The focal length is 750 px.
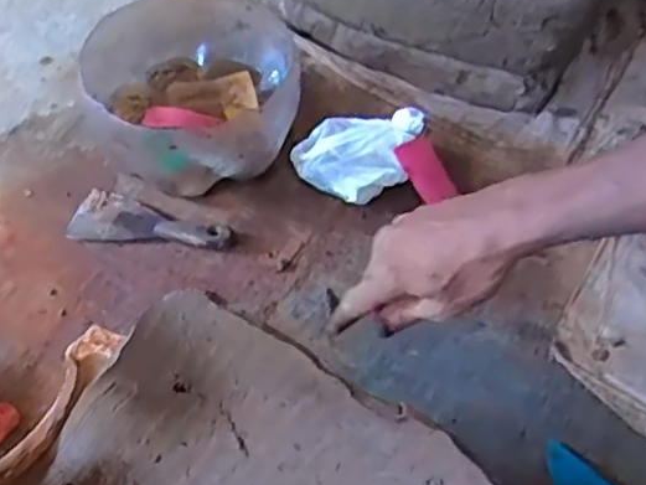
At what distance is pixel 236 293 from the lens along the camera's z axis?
30.50 inches

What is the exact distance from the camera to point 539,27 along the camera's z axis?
82.0 cm

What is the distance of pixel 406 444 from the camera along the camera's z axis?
1.676 feet

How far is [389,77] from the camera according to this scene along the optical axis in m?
0.95

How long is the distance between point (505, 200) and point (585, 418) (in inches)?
11.74

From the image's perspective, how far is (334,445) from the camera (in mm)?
528

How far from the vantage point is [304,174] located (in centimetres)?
84.4

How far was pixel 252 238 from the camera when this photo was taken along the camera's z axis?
0.81 metres

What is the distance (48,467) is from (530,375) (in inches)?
17.39

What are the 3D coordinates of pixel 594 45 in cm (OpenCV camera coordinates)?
(34.2, -25.1, 98.7)

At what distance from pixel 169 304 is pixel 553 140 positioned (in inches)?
22.29

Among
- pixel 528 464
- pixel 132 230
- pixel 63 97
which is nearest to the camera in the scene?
pixel 528 464

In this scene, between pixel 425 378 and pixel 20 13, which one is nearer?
pixel 425 378

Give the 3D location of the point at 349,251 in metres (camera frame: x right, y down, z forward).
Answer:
(0.026, 0.009, 0.801)

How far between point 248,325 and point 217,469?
0.13 metres

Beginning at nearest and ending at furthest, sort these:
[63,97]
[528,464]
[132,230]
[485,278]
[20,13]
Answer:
[485,278]
[528,464]
[132,230]
[63,97]
[20,13]

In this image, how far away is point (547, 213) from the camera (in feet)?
1.57

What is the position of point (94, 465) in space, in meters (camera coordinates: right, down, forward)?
(-0.175, 0.171, 0.561)

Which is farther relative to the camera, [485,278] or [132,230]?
[132,230]

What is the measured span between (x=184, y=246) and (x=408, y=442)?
37.2 centimetres

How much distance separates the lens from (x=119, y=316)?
0.75 meters

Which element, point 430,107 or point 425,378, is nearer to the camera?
point 425,378

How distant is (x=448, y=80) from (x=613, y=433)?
44.3cm
